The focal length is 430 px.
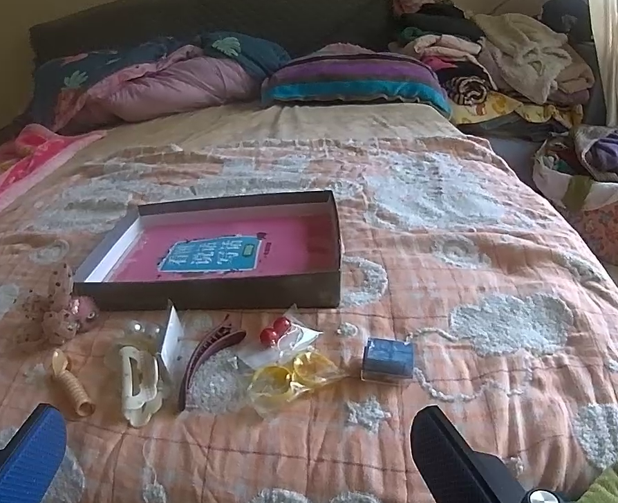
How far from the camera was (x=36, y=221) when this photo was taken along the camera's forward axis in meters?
0.691

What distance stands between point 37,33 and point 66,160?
1.654m

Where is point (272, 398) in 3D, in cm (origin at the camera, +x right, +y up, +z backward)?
(-2.8, -12.0, -33.3)

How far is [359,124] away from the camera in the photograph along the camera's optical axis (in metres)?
1.109

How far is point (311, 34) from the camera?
79.19 inches

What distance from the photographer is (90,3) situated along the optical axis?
79.76 inches

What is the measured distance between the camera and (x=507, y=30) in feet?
5.336

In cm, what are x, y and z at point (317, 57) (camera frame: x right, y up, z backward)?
(5.1, 69.2, -140.7)

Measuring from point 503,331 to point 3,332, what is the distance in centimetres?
55.3

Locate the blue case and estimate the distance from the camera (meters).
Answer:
(388, 359), 0.332 meters

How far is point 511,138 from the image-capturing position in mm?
1637

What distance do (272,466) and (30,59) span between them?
2941 mm

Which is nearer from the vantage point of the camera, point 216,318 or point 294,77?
point 216,318

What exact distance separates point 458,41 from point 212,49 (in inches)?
40.76

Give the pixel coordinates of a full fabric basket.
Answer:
[603, 191]

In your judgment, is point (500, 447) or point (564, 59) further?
point (564, 59)

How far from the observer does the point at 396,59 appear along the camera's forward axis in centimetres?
137.8

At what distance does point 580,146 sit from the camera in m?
1.343
